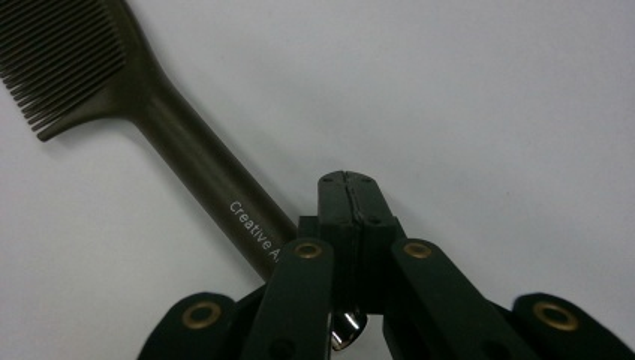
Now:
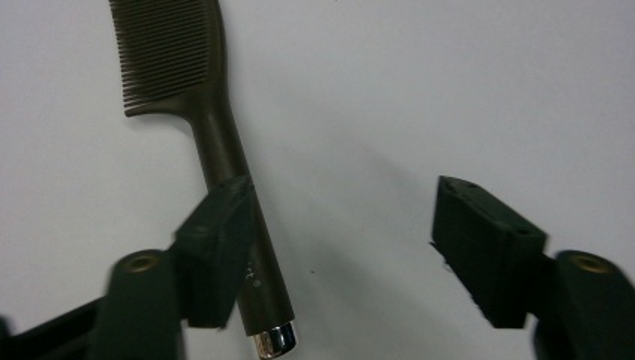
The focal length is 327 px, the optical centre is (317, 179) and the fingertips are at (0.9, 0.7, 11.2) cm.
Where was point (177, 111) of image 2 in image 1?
[107, 112]
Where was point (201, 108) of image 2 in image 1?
[138, 95]
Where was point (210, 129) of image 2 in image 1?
[161, 115]
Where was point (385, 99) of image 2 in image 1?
[380, 85]
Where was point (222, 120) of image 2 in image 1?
[170, 100]
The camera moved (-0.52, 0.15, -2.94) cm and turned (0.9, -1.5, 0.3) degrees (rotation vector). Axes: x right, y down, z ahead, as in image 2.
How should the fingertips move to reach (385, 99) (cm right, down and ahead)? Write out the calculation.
Match in image 1: (380, 85)
Lens distortion: small
Without the rotation = (380, 85) rotated by (-0.9, 1.5, -0.3) degrees = (388, 90)
Parallax in y = 90 - 99 = -9 px, too small to triangulate
Estimated depth ≈ 17.0 cm
Right of the camera = (x - centre x) × depth / focal length = (385 - 317) × 17.0 / 327 = 3.5 cm
Down from the camera = (y - centre y) × depth / focal length = (99 - 179) × 17.0 / 327 = -4.2 cm
Offset = (right, down, depth) - fingertips = (3.5, -4.2, 17.0) - (0.9, 0.7, 11.2) = (2.6, -4.9, 5.8) cm
Between the fingers? no
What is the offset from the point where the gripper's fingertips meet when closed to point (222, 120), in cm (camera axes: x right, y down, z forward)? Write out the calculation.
Match in image 1: (170, 100)
Lens distortion: small
Without the rotation = (170, 100) rotated by (-0.9, 1.5, -0.3) degrees = (180, 107)
Parallax in x = 180 - 222 = -42 px
Pixels from centre = 180 - 317 = -137 px
Depth = (focal length × move right - pixels from centre × move ahead) / parallax = (327 × (-0.52) - (-137) × (-2.94)) / (-42) = (-170.04 - 402.78) / (-42) = -572.82 / (-42) = 13.6 cm
Right of the camera = (x - centre x) × depth / focal length = (222 - 317) × 13.6 / 327 = -4.0 cm
Down from the camera = (y - centre y) × depth / focal length = (120 - 179) × 13.6 / 327 = -2.5 cm
Offset = (right, down, depth) - fingertips = (-4.0, -2.5, 13.6) - (0.9, 0.7, 11.2) = (-4.9, -3.2, 2.4) cm
Between the fingers? no
